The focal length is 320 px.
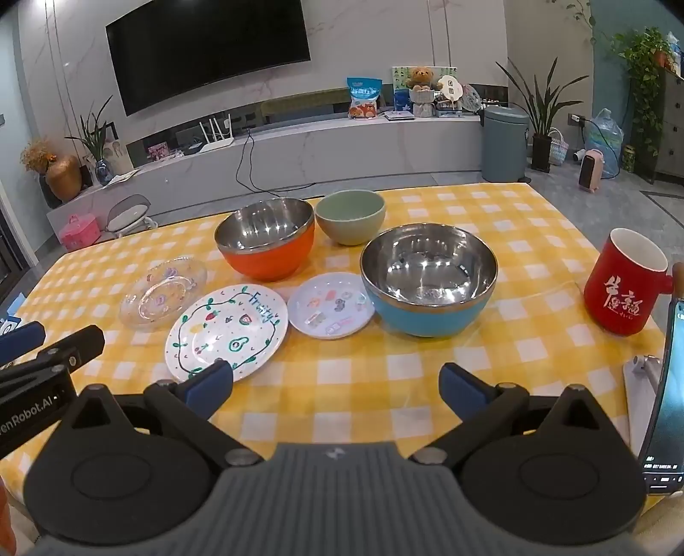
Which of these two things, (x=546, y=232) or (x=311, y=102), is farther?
(x=311, y=102)

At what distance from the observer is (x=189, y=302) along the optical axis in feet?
1.235

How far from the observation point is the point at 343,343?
301 millimetres

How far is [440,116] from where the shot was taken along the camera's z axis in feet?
4.807

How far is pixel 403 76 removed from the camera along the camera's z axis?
1448 millimetres

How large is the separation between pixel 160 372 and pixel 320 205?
0.290m

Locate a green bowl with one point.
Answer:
(352, 217)

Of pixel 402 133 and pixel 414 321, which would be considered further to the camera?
pixel 402 133

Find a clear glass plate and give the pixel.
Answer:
[163, 292]

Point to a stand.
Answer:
[636, 399]

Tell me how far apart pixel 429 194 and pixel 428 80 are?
1364 millimetres

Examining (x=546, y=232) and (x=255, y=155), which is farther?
(x=255, y=155)

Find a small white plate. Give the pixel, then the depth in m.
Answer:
(330,310), 0.332 m

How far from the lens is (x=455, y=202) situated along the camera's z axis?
1.597ft

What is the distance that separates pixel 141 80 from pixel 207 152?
68.9 cm

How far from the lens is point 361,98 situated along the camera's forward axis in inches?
59.74

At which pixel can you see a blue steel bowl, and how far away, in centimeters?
(430, 285), 29.5 centimeters

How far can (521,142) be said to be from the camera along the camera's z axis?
48.80 inches

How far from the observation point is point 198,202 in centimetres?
169.7

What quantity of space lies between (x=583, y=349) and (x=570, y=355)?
0.76 inches

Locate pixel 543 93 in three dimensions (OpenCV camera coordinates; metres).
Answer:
(1.269, -1.190, 1.381)

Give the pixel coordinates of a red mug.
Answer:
(625, 285)

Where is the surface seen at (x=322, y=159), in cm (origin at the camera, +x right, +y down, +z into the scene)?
(-7.4, -66.3, 156.5)
